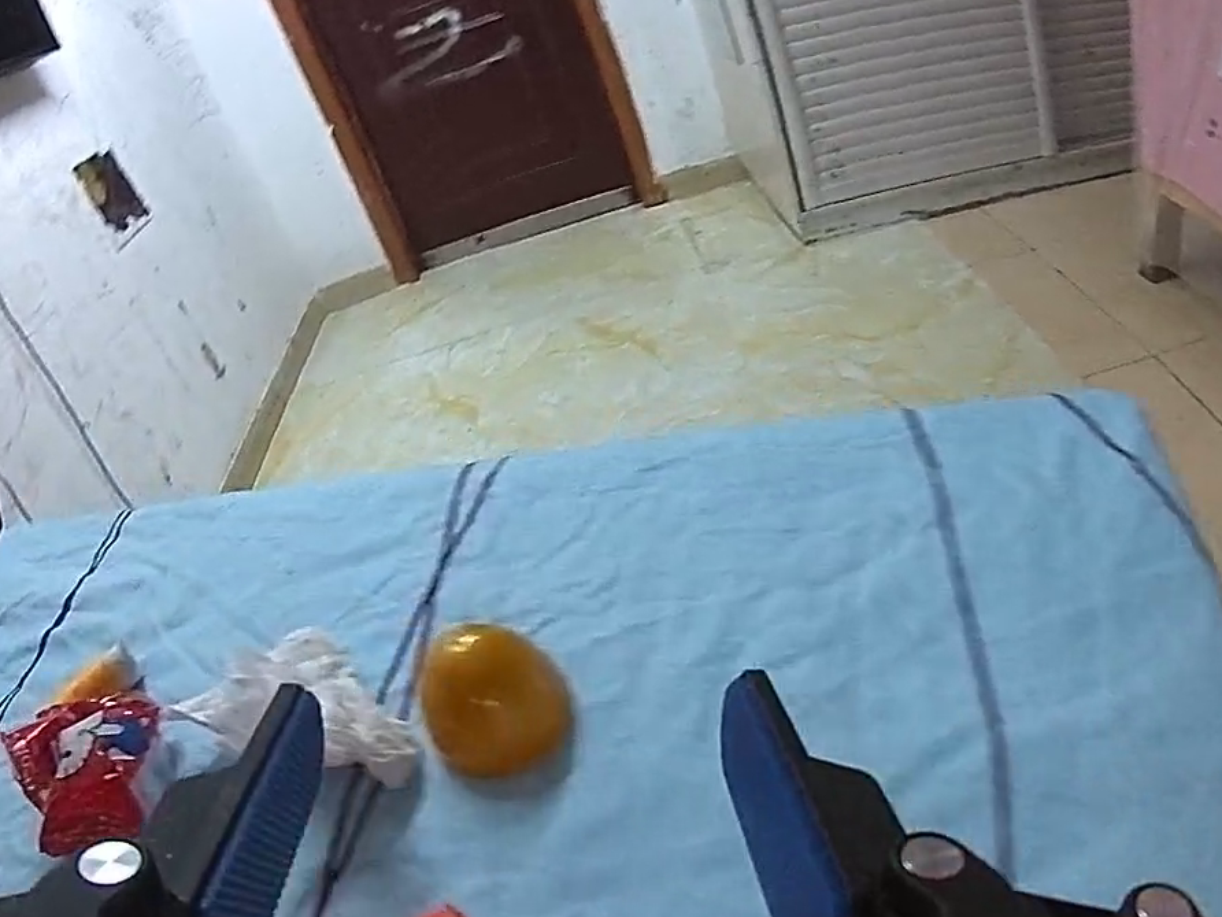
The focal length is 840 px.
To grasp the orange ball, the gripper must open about 3.7 centimetres.
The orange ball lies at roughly 21.3 centimetres from the camera.
